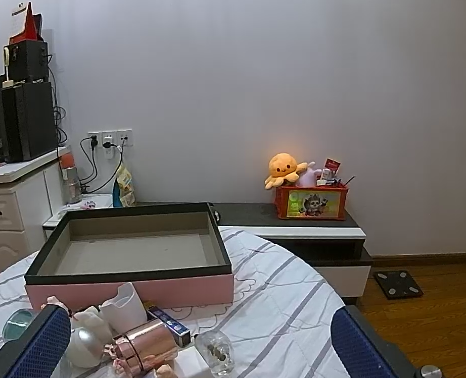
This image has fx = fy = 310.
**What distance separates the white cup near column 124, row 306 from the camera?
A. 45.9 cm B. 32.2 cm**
B

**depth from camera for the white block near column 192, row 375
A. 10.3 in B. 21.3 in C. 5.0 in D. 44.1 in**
A

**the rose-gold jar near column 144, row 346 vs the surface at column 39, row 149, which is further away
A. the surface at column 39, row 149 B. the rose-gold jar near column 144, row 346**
A

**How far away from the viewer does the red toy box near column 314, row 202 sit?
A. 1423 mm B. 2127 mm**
A

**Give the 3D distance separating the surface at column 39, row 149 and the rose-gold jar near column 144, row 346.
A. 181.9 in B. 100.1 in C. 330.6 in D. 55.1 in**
D

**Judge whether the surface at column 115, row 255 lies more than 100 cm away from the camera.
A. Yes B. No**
B

